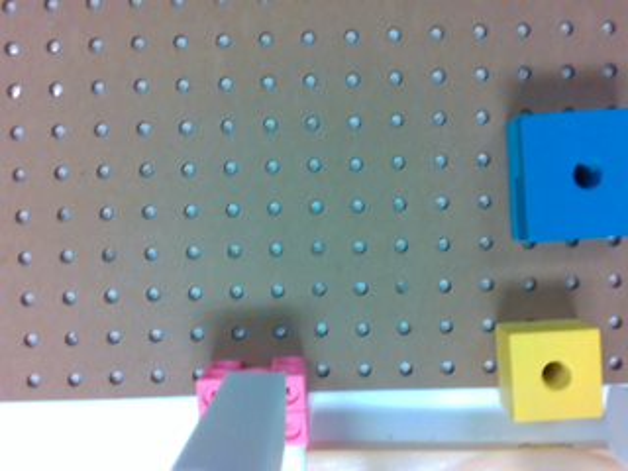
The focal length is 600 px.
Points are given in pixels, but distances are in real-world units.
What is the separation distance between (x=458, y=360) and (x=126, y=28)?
11.01 inches

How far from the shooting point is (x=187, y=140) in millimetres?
361

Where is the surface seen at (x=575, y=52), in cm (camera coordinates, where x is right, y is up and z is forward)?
(15.3, 10.7, 35.7)

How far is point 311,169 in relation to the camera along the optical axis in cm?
36.2

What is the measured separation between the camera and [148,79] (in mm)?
359

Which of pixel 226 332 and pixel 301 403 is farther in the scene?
pixel 226 332

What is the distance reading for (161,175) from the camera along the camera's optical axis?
14.24 inches

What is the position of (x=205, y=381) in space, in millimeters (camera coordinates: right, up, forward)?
(-60, -80, 328)

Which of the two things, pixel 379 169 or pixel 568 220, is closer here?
pixel 568 220

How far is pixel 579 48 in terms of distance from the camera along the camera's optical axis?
35.7cm

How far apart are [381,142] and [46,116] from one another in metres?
0.20

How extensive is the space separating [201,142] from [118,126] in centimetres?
5.0

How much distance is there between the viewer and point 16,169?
0.36m

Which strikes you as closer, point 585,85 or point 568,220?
point 568,220

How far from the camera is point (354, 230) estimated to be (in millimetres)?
362

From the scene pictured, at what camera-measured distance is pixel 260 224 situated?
36.2cm

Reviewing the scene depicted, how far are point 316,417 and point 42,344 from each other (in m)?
0.17

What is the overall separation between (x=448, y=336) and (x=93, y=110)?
0.25 metres

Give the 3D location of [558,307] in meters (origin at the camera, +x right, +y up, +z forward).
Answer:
(0.146, -0.044, 0.363)

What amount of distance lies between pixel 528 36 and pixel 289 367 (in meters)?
0.24

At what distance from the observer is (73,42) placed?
0.36 metres
